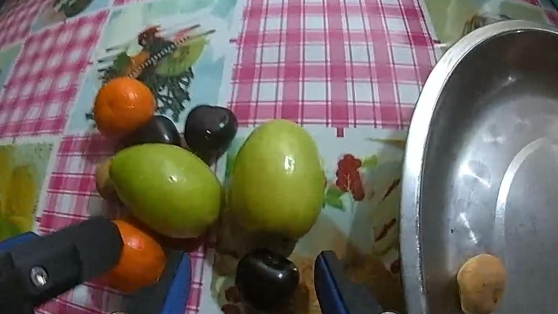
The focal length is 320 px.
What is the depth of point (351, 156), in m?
0.149
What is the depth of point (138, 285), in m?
0.131
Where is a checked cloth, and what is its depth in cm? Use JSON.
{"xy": [331, 35], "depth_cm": 17.5}
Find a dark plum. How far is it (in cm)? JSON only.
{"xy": [267, 280], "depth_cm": 12.1}
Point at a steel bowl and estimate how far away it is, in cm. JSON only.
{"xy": [426, 140], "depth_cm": 11.2}
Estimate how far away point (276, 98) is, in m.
0.169
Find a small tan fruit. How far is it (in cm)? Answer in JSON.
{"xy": [481, 283], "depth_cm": 9.9}
